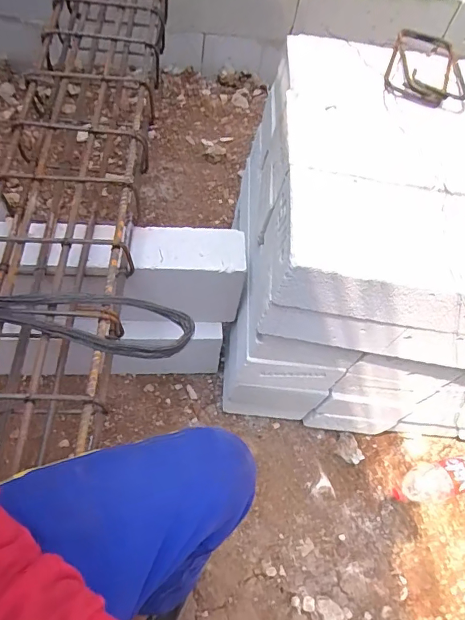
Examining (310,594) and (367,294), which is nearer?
(367,294)

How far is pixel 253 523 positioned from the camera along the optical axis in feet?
3.223

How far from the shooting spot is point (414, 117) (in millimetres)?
742

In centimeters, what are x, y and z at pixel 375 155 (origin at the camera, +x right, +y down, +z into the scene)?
(21.3, -23.1, 68.9)

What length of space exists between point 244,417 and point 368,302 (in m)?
0.555

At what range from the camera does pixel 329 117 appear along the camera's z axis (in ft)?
2.409

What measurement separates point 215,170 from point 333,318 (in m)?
0.970

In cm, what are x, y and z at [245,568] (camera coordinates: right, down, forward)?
(2.6, 54.8, 93.2)

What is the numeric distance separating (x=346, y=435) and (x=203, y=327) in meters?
0.466

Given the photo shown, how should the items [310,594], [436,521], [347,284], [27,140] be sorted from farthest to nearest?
[436,521], [310,594], [27,140], [347,284]

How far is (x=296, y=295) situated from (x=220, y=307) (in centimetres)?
31.6

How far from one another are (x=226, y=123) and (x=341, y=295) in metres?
1.158

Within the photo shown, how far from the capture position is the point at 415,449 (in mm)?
1154

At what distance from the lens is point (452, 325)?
2.205ft

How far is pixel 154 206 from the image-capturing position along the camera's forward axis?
140.6 cm

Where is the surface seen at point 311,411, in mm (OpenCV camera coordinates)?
(179, 232, 1024)

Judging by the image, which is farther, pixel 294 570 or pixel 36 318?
pixel 294 570

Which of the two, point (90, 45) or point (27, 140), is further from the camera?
point (90, 45)

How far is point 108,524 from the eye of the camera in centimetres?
48.3

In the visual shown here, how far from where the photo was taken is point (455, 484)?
1037 mm

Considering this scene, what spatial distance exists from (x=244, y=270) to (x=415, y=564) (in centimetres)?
76.9

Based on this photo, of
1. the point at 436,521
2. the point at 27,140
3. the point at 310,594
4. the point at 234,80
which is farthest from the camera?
the point at 234,80

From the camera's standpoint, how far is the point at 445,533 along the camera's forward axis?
1044mm
